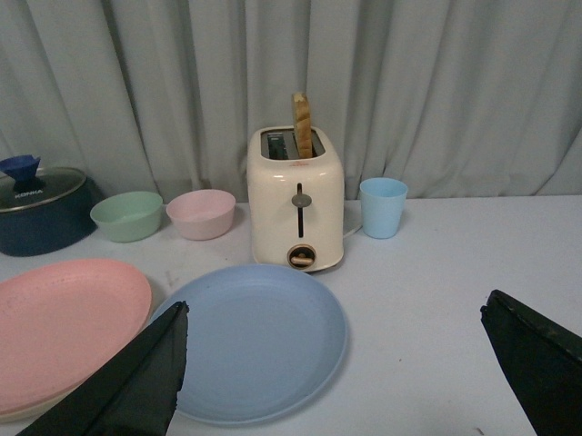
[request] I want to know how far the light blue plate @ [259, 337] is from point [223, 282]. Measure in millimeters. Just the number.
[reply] 110
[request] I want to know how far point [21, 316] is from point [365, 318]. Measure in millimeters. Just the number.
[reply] 452
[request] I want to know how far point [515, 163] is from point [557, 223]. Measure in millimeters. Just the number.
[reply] 138
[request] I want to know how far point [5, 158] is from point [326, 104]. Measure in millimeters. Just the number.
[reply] 609
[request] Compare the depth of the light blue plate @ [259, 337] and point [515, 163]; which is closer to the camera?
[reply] light blue plate @ [259, 337]
